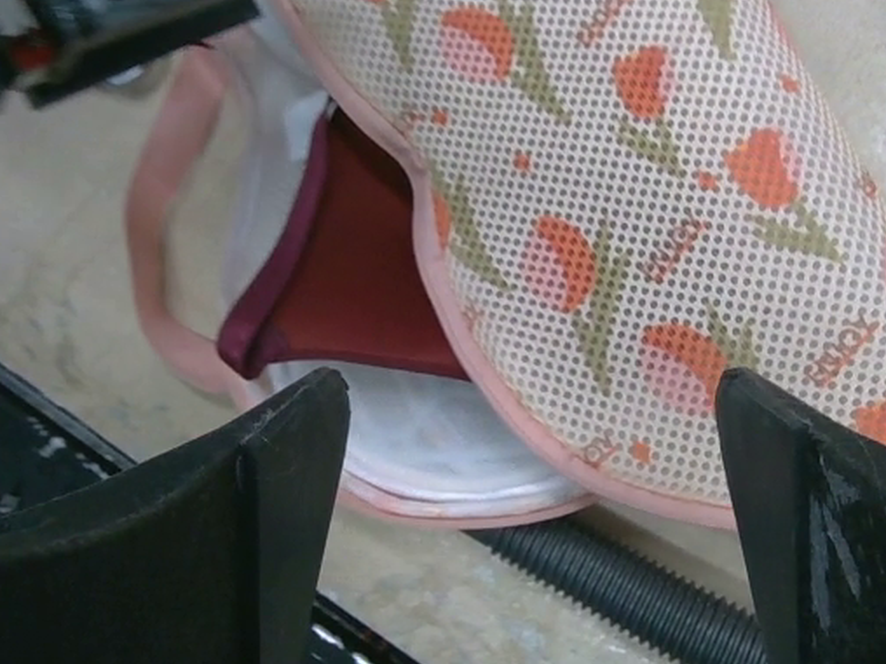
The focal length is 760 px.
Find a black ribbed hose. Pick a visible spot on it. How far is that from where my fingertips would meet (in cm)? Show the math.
Where the fingertips would meet: pixel (531, 384), depth ≈ 15.0 cm
Black ribbed hose: pixel (686, 621), depth ≈ 22.7 cm
Forward = object depth − fingertip depth = 22.7 − 15.0 = 7.7 cm
Right of the fingertips ≈ 4.6 cm
Down from the fingertips ≈ 7.9 cm
Total distance = √(forward² + right² + down²) = √(7.7² + 4.6² + 7.9²) = 12.0 cm
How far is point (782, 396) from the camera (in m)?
0.126
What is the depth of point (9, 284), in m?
0.334
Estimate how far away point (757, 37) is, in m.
0.217
